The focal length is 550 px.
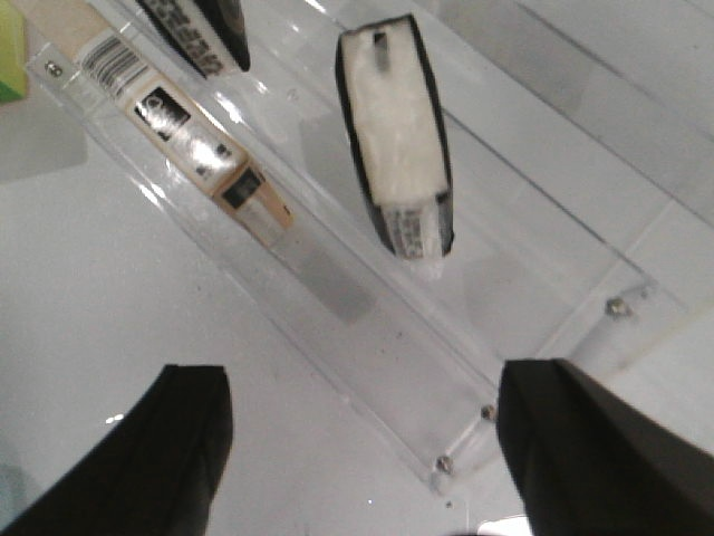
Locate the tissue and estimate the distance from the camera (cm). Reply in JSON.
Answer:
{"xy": [396, 134], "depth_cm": 15.2}

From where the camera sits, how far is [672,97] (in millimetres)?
304

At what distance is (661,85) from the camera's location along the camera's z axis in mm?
306

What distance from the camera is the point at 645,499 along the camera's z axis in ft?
0.237

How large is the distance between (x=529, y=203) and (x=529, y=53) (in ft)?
0.300

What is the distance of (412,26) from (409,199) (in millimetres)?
52

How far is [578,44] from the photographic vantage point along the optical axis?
317 millimetres

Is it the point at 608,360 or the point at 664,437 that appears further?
the point at 608,360

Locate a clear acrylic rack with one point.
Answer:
(368,303)

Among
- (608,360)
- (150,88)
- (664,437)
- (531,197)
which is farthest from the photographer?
(531,197)

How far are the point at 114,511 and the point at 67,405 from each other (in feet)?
0.871

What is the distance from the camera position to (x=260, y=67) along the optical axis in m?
0.334

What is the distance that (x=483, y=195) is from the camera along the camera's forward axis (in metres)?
0.303

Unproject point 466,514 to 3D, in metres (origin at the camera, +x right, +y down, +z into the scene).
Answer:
(0.055, 0.125, 0.267)

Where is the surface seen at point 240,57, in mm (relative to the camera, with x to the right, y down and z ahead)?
(-48, -85, 237)

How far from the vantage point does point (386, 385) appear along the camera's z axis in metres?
0.285

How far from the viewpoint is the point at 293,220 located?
0.310m

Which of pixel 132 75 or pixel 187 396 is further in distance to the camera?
pixel 132 75

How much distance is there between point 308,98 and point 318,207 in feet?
0.222

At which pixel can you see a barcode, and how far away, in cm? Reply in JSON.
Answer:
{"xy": [114, 66], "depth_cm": 24.0}
